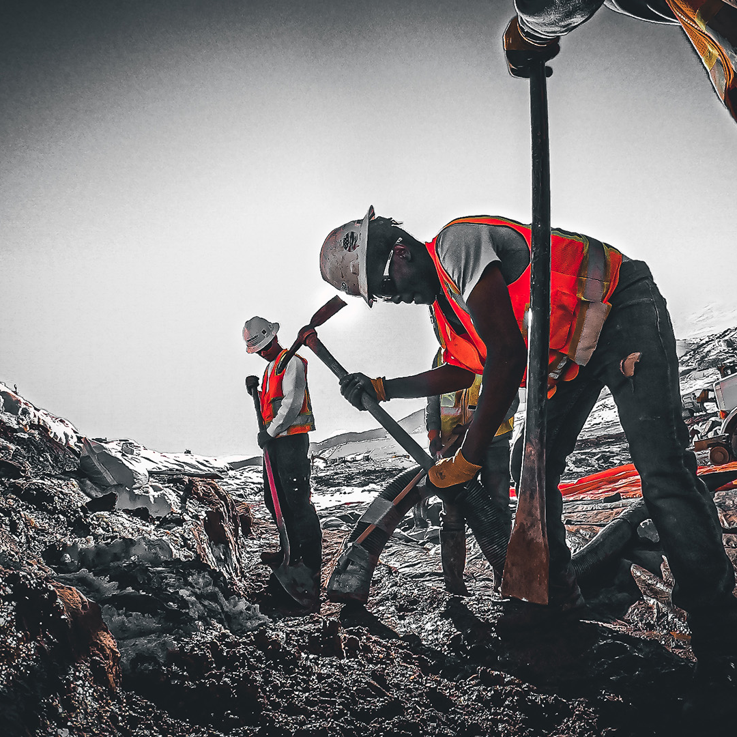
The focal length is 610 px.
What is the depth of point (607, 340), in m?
1.638
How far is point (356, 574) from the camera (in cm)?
232.0
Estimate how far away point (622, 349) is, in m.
1.603
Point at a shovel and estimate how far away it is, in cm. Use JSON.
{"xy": [534, 467], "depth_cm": 171.5}
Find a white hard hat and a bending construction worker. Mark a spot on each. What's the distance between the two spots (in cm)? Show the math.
White hard hat: pixel (348, 257), depth ≈ 185.8 cm
Bending construction worker: pixel (580, 368), depth ≈ 171.0 cm
Gap across the image ≈ 75.1 cm
Depth gap = 185.8 - 171.0 = 14.8 cm
Total distance = √(gap across the image² + depth gap²) = √(75.1² + 14.8²) = 76.5 cm
